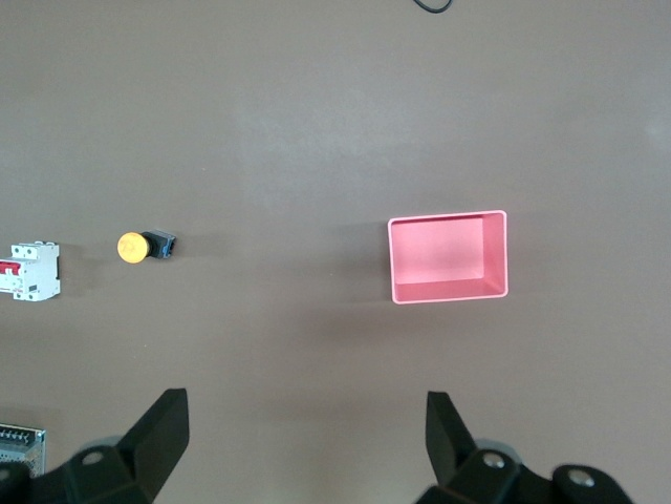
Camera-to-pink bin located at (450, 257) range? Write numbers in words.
twenty-two inches
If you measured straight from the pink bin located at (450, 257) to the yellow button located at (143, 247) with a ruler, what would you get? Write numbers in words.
sixteen inches
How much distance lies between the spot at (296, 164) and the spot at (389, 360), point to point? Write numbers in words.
twelve inches
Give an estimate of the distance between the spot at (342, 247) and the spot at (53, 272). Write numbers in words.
seventeen inches
